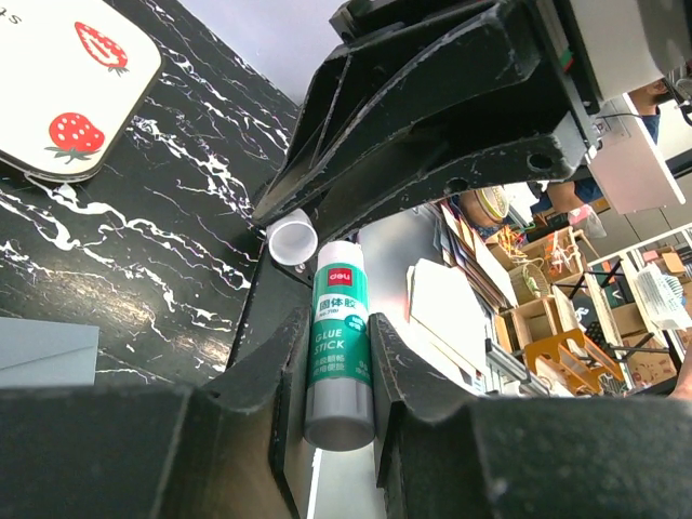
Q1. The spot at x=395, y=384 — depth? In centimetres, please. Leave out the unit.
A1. 8

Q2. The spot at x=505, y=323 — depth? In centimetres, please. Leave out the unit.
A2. 282

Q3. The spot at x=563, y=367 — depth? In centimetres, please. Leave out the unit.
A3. 230

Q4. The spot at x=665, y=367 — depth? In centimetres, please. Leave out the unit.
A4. 299

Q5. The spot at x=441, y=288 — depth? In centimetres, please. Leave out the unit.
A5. 78

